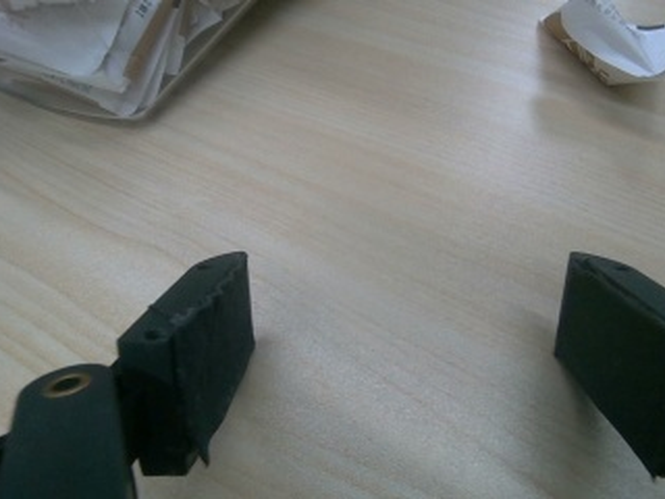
(1) How far away from the viewer does pixel (88, 292) sit? Roughly is fine.
Solution: About 117 mm
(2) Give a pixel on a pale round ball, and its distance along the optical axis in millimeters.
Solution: No pale round ball in this image
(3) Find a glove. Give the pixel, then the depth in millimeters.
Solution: Glove not found
